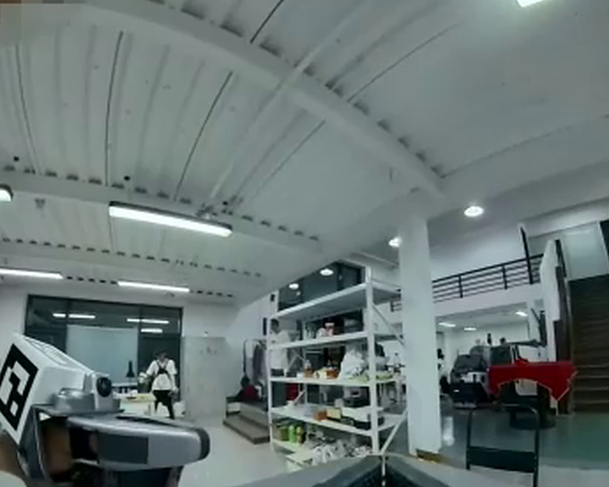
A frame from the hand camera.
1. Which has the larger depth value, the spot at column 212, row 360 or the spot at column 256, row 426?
The spot at column 212, row 360
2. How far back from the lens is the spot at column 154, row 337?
About 19.1 feet
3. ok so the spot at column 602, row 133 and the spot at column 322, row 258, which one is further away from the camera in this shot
The spot at column 322, row 258
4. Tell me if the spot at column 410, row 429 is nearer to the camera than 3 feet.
No
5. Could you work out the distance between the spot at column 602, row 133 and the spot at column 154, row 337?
About 25.6 feet
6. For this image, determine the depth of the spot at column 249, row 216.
About 11.0 feet
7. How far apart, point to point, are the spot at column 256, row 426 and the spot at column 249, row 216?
About 11.3 feet
